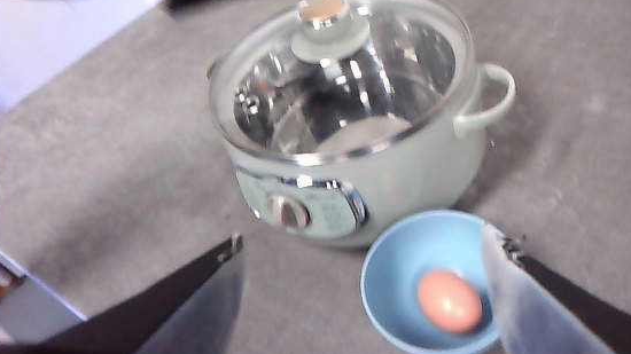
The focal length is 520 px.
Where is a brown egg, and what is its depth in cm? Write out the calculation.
Location: (450, 299)
Edge pixels: (419, 281), (478, 321)
Apparent size = √((478 − 419)² + (321 − 281)²) = 71 px
Real size ≈ 5.3 cm
Distance = focal length × real size ÷ apparent size = 520 × 5.3 ÷ 71 = 38.8 cm
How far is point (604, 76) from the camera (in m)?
0.571
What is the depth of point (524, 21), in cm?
67.0
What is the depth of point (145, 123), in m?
0.684
